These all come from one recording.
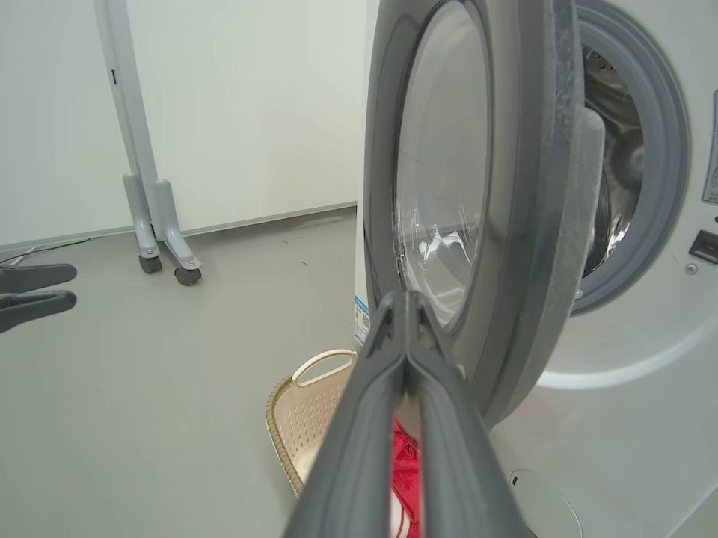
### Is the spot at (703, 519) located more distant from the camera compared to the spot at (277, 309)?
no

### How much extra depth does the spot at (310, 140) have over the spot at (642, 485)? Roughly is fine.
0.95 metres

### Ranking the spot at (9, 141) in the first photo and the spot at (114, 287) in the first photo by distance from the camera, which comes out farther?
the spot at (114, 287) in the first photo

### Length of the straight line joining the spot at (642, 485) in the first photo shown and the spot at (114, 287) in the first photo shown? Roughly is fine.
1.23 metres

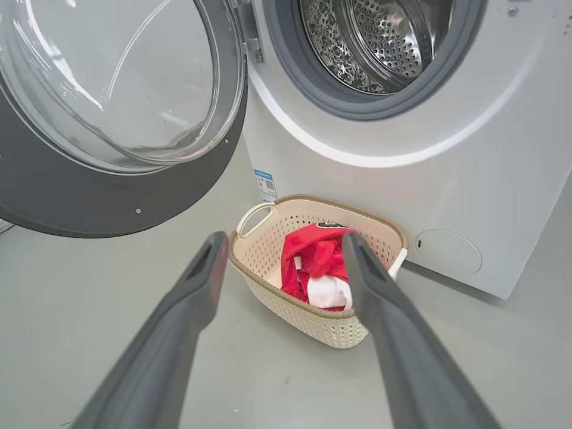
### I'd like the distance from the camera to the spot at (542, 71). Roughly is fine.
0.31 metres

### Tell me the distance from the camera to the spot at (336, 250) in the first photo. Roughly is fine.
1.29 metres

